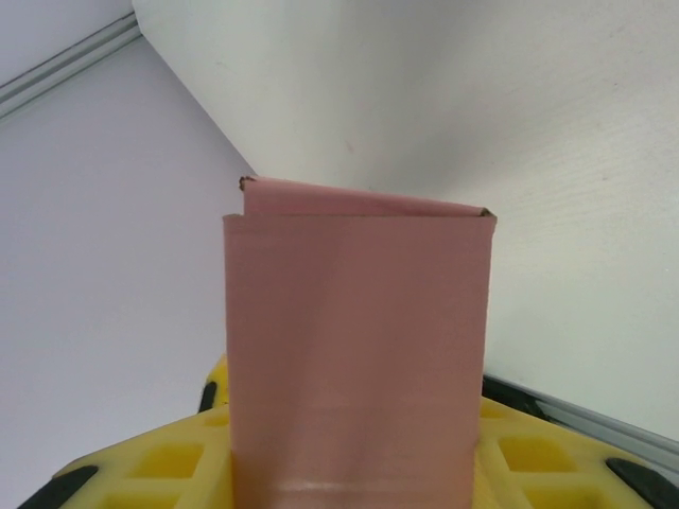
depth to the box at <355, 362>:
2.6 in.
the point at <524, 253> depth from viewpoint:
11.3 in.
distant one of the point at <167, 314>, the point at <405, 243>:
The point at <167, 314>.
